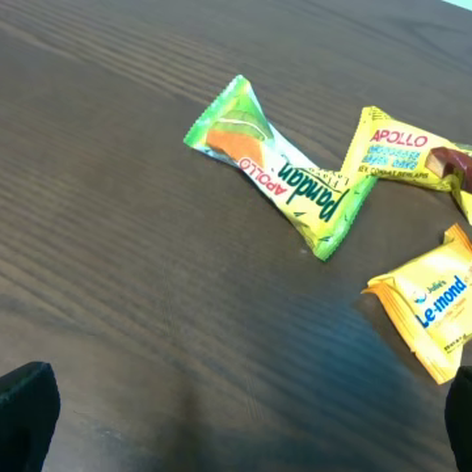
Camera's view: is rightward or leftward the way to push the green packet @ <317, 196> so it ends up touching the yellow packet @ <446, 295>? Answer: Rightward.
Reading the image from its left edge, does the green packet @ <317, 196> come later than the yellow packet @ <446, 295>? Answer: No.
If rows were numbered upward starting from the bottom edge, which of the yellow packet @ <446, 295> or the green packet @ <317, 196> would be in a lower-numbered row? Answer: The yellow packet.
